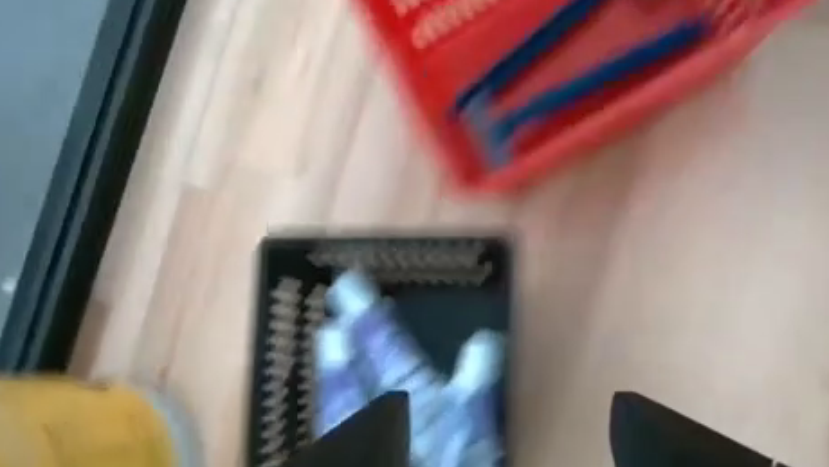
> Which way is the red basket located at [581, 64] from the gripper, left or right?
right
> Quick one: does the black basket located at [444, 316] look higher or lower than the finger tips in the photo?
higher
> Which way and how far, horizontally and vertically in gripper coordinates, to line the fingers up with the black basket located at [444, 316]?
0.7 inches to the left, 1.5 inches down
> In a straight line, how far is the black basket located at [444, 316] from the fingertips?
6.8 inches
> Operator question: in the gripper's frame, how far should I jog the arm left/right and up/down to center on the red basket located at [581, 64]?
1.8 inches to the right, 3.0 inches up
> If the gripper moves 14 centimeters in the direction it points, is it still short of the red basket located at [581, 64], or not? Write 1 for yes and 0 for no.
1
